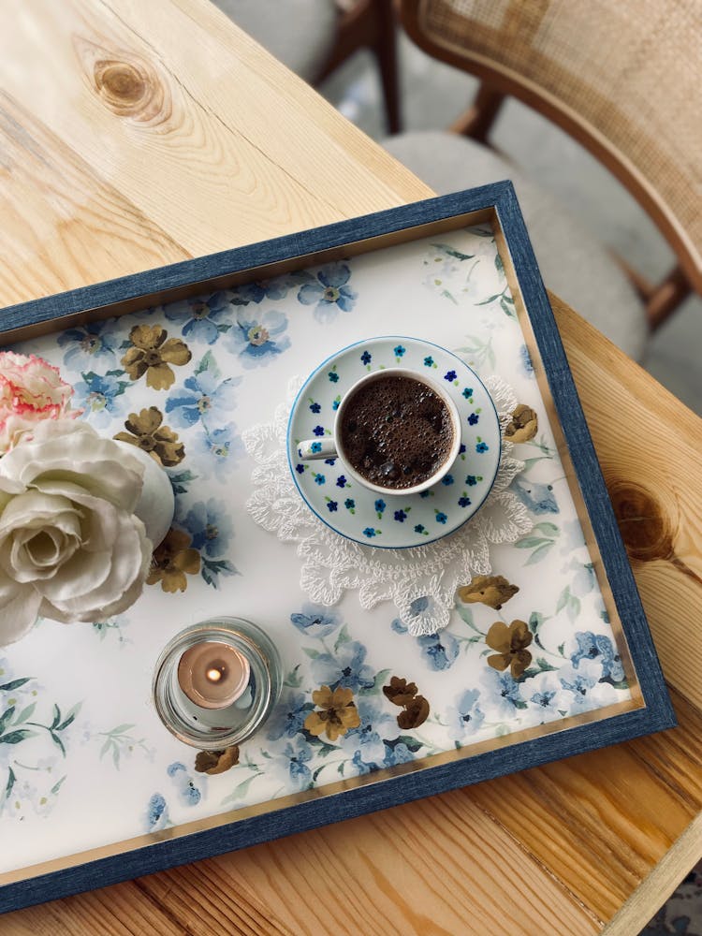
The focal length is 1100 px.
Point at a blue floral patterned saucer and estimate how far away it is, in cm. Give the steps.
Location: (394, 508)
Edges: (329, 358), (454, 529)
Span in the image = sqrt((454 - 329)^2 + (529 - 358)^2) = 212 px
Real span ≈ 11.4 cm
Distance = focal length * real span / span in the image = 1100 * 11.4 / 212 = 59.2 cm
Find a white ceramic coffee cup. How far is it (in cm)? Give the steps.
Location: (337, 444)
Edges: (298, 453), (457, 416)
Span in the image = sqrt((457 - 298)^2 + (453 - 416)^2) = 163 px
Real span ≈ 8.4 cm
Distance = focal length * real span / span in the image = 1100 * 8.4 / 163 = 56.7 cm
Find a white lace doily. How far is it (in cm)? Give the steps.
Location: (370, 564)
Edges: (246, 505), (513, 542)
Span in the image = sqrt((513 - 246)^2 + (542 - 505)^2) = 270 px
Real span ≈ 14.6 cm
Distance = focal length * real span / span in the image = 1100 * 14.6 / 270 = 59.5 cm
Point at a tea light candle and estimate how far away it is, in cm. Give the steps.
Location: (217, 682)
Edges: (175, 736), (260, 628)
Span in the image = sqrt((260 - 175)^2 + (736 - 628)^2) = 137 px
Real span ≈ 7.2 cm
Distance = focal length * real span / span in the image = 1100 * 7.2 / 137 = 57.8 cm
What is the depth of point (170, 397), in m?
0.623
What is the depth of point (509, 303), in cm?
62.0
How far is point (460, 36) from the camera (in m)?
0.722
